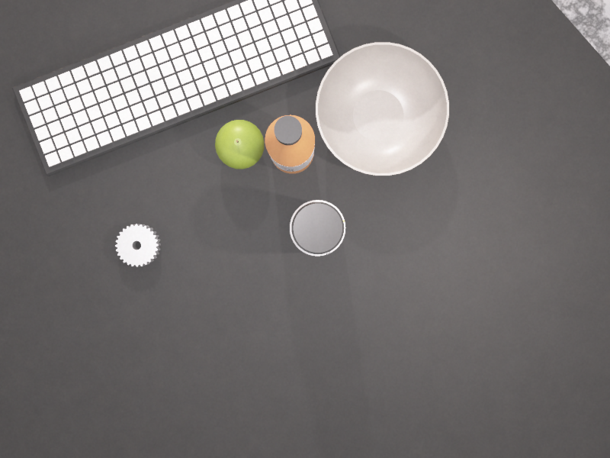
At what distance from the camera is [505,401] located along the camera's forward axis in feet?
3.349

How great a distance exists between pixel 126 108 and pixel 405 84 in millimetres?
382

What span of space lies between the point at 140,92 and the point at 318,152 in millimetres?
255

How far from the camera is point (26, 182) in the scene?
102.2cm

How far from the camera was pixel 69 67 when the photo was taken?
3.307 ft

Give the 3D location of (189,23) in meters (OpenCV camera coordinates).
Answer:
(-0.158, -0.280, 1.008)

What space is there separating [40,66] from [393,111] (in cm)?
49.1

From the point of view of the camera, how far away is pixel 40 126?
1.008 meters

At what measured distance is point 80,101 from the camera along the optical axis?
3.298ft

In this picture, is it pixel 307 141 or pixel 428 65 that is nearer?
pixel 307 141

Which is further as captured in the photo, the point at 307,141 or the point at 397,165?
the point at 397,165

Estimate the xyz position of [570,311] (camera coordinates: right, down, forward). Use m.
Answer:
(0.367, 0.113, 1.021)

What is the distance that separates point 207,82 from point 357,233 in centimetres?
29.2

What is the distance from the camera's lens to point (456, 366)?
102.1cm

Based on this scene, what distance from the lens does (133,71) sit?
1005 mm

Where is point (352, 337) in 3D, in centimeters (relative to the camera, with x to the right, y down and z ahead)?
(6.6, 14.9, 102.1)

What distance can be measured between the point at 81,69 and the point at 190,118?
161 mm

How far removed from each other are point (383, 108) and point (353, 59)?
81 mm

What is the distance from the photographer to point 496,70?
1021 millimetres

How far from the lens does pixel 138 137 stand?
3.307ft
